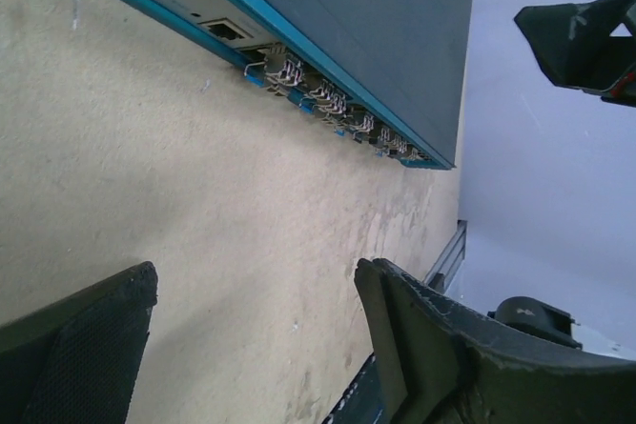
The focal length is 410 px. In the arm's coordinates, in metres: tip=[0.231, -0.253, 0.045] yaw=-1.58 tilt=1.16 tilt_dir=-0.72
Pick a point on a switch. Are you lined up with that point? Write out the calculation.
Switch: at (373, 33)
Spot straight below the gripper: (191, 253)
Error right in the picture ≈ 0.073 m
Error up in the picture ≈ 0.101 m
Picture right, in the arm's axes = (cos(yaw), sin(yaw)) = (cos(-1.58), sin(-1.58)) = (-0.009, -1.000)
Picture up, in the arm's axes = (-sin(yaw), cos(yaw)) = (1.000, -0.009)
Move = error right × picture right + error up × picture up = 0.073 × (-0.009, -1.000) + 0.101 × (1.000, -0.009) = (0.100, -0.074) m
Target = tip + move = (0.231, -0.253) + (0.100, -0.074) = (0.331, -0.327) m
Distance to move = √(0.100² + (-0.074)²) = 0.124 m
Lined up (within 0.02 m)? 0.124 ≥ 0.02, so no
